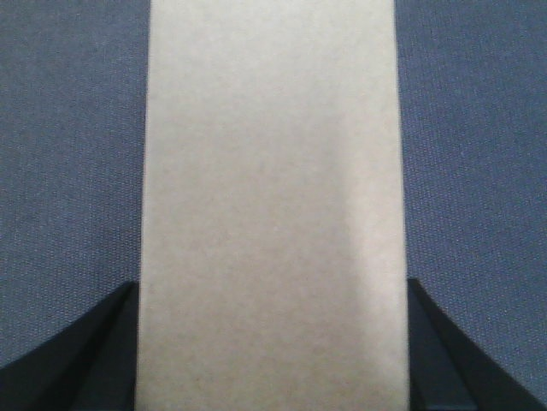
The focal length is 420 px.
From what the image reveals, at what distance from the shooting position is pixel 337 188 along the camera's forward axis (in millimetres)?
82

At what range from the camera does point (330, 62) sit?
8.7 centimetres

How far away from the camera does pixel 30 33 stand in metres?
0.281

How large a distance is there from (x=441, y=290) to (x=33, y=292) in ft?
0.759

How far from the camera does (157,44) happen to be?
88mm

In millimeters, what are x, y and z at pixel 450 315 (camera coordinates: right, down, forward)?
(93, 64, 216)

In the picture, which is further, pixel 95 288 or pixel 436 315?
pixel 95 288

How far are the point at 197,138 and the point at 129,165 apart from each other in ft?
0.601

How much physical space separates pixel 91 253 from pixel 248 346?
197 millimetres

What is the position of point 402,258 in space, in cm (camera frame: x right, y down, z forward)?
(2.6, 1.3, 8.0)

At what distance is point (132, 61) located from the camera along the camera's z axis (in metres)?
0.268

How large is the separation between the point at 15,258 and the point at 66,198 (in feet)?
0.147

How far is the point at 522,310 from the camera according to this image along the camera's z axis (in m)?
0.211

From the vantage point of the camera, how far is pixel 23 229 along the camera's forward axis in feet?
0.831

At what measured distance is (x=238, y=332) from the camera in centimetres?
7.8

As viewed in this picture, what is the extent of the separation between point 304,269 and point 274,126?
0.029 m

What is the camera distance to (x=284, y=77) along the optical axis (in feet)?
0.284

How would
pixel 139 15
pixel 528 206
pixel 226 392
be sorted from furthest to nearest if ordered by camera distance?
1. pixel 139 15
2. pixel 528 206
3. pixel 226 392

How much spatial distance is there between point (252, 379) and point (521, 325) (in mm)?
178

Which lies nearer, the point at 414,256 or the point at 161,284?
the point at 161,284

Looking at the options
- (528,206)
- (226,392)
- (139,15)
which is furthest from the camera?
(139,15)

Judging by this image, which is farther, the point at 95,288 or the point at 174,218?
the point at 95,288

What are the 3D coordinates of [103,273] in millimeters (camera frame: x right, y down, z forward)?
(-93, 49, 246)
